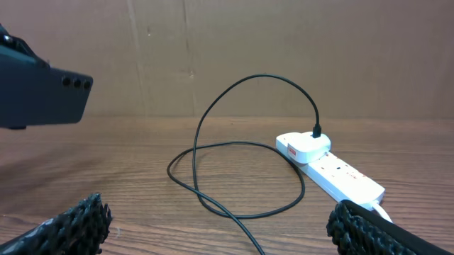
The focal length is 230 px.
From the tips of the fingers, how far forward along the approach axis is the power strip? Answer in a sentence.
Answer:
Only counting the approach direction, the power strip is forward of the fingertip plane by 19.6 centimetres.
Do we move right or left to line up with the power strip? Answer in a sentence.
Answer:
With the gripper as reference, the power strip sits to the right.
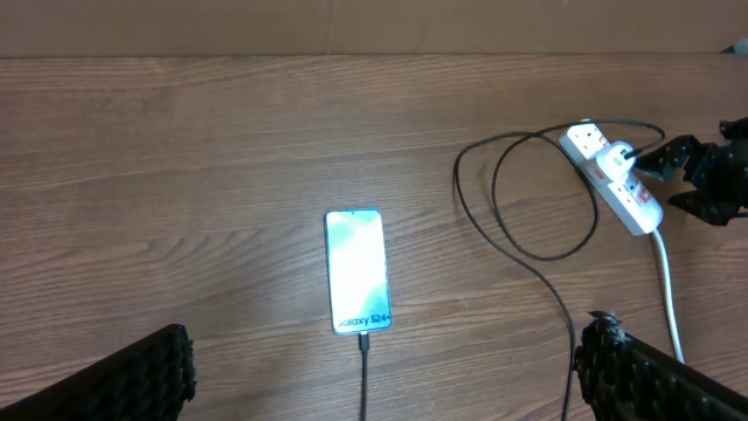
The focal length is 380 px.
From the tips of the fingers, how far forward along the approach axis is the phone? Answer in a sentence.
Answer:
Only counting the approach direction, the phone is forward of the fingertip plane by 34.7 centimetres.
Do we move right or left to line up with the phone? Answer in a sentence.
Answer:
With the gripper as reference, the phone sits to the left.
